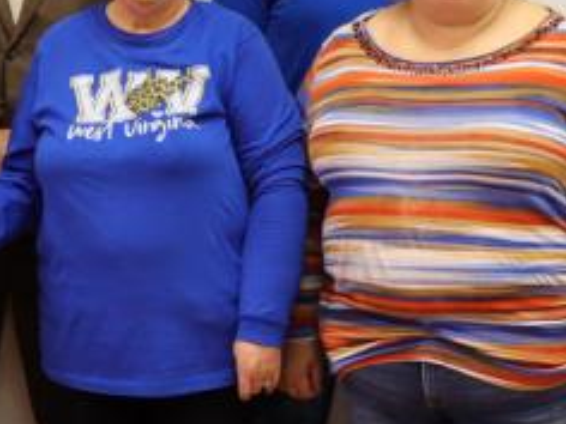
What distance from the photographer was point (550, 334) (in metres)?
2.10

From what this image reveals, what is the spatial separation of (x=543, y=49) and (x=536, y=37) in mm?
23

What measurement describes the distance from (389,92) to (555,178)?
0.26m

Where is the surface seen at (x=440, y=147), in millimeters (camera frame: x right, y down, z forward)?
(219, -93, 2053)

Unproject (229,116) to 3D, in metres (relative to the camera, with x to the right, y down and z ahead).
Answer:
(-0.09, -0.15, 2.22)

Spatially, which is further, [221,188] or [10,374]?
[10,374]

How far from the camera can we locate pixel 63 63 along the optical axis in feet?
7.31

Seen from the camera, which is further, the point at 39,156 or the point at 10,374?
the point at 10,374

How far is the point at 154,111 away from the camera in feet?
7.10

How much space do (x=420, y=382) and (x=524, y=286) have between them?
0.21 metres

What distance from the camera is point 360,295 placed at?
2140 millimetres

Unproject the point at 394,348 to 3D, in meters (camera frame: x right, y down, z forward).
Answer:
(0.16, 0.20, 2.13)

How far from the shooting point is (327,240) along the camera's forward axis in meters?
2.18

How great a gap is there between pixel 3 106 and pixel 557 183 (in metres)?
1.10

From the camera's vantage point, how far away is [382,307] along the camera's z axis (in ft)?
6.97

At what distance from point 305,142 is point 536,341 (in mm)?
466

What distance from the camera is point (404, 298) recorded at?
210 centimetres

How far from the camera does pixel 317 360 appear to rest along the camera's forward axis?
230 cm

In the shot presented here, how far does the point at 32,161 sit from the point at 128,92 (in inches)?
9.6

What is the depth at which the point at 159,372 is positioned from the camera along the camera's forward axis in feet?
7.07
